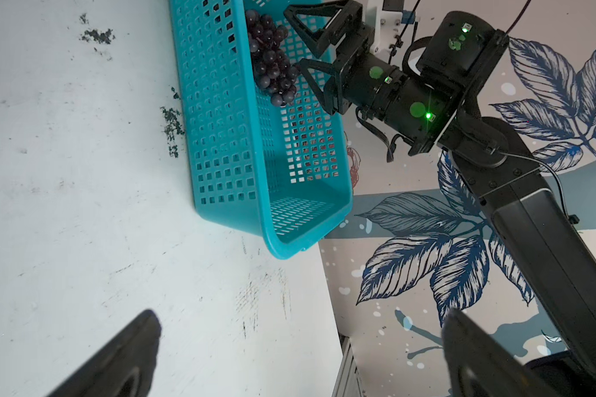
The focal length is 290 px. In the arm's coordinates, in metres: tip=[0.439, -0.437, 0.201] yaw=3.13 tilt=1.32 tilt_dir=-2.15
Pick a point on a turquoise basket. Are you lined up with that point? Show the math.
Turquoise basket: at (290, 160)
Where the gripper would land if lowered straight down: (9, 320)
Gap right in the picture ≈ 0.281 m
Gap up in the picture ≈ 0.216 m
Picture right, in the arm's axes = (cos(yaw), sin(yaw)) = (cos(3.13), sin(3.13)) = (-1.000, 0.012)
Picture up, in the arm's axes = (-sin(yaw), cos(yaw)) = (-0.012, -1.000)
Move = gap right × picture right + gap up × picture up = 0.281 × (-1.000, 0.012) + 0.216 × (-0.012, -1.000) = (-0.284, -0.213) m
Target = tip + move = (0.439, -0.437) + (-0.284, -0.213) = (0.155, -0.650) m
Length of the move = √((-0.284)² + (-0.213)²) = 0.355 m
Lined up (within 0.02 m)? 0.355 ≥ 0.02, so no
